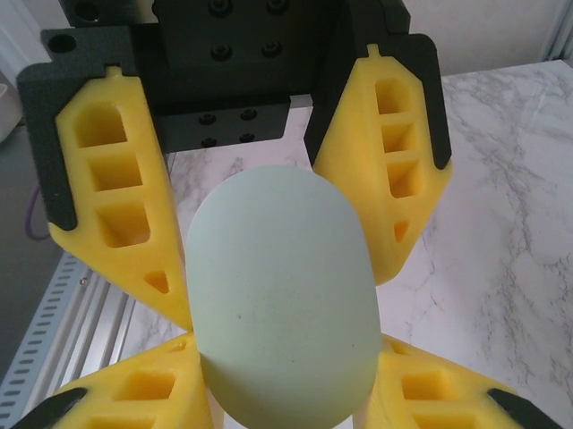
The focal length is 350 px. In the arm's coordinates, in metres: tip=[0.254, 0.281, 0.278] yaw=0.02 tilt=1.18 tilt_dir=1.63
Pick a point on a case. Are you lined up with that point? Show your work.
Case: at (277, 294)
Where the gripper would land if it went straight down: (291, 347)
Offset right in the image ≈ 0.000 m
Offset up in the image ≈ 0.001 m
Image right, in the arm's axes = (cos(yaw), sin(yaw)) = (cos(0.02), sin(0.02)) = (1.000, 0.020)
Image up, in the arm's axes = (-sin(yaw), cos(yaw)) = (-0.020, 1.000)
Move = offset right × image right + offset up × image up = 0.000 × (1.000, 0.020) + 0.001 × (-0.020, 1.000) = (0.000, 0.001) m
Target = tip + move = (0.254, 0.281) + (0.000, 0.001) = (0.254, 0.282) m
Length of the move = √(0.000² + 0.001²) = 0.001 m
Lined up (within 0.02 m)? 0.001 < 0.02, so yes
